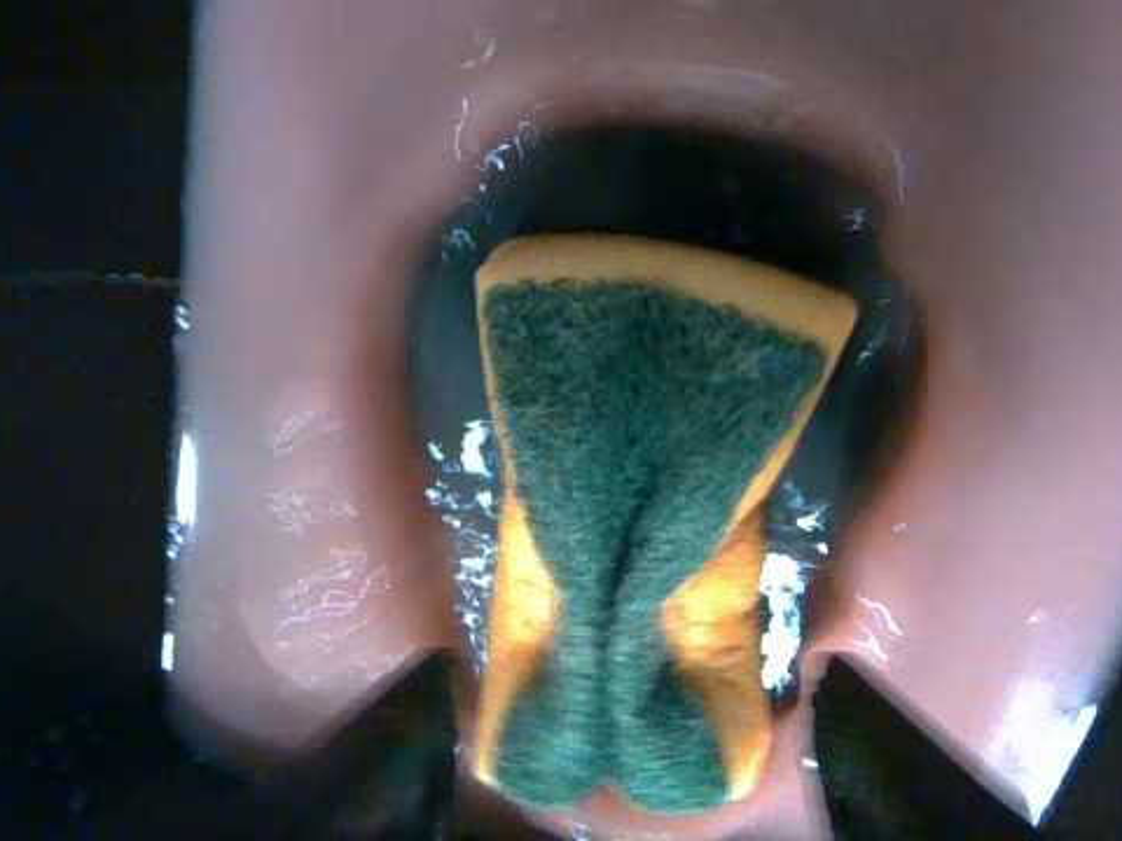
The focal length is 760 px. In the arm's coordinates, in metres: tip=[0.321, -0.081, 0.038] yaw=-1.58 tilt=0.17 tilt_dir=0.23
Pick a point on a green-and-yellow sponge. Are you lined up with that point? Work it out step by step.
Green-and-yellow sponge: at (641, 515)
Where the gripper would land: (632, 639)
Gap right in the image ≈ 0.001 m
Gap up in the image ≈ 0.019 m
Image right, in the arm's axes = (cos(yaw), sin(yaw)) = (cos(-1.58), sin(-1.58)) = (-0.009, -1.000)
Image up, in the arm's axes = (-sin(yaw), cos(yaw)) = (1.000, -0.009)
Move = gap right × image right + gap up × image up = 0.001 × (-0.009, -1.000) + 0.019 × (1.000, -0.009) = (0.019, -0.001) m
New position = tip + move = (0.321, -0.081) + (0.019, -0.001) = (0.340, -0.082) m
Length of the move = √(0.019² + (-0.001)²) = 0.019 m
Lined up (within 0.02 m)? 0.019 < 0.02, so yes
